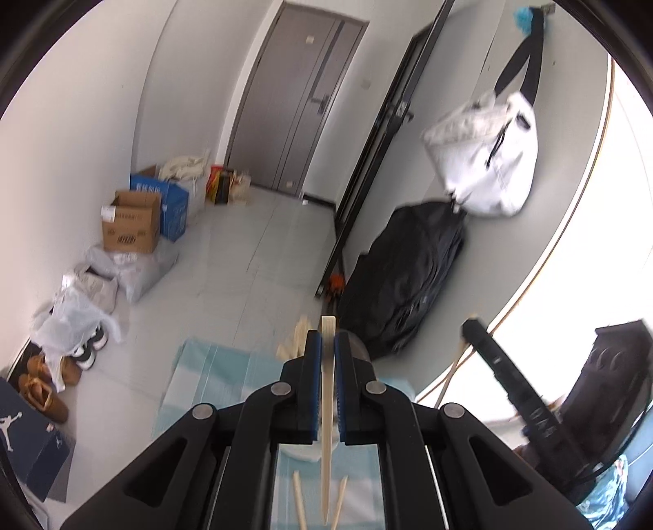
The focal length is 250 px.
Measured in 3D, the distance from the spot at pixel (161,251) to the spot at pixel (179,469) is 46.4 inches.
Measured in 3D, the distance from the spot at pixel (355,280) to the spot at pixel (478,171) is 18.1 inches.
Measured in 3D, the distance from the spot at pixel (478,266) to the spot at pixel (305,246) is 52.1 inches.
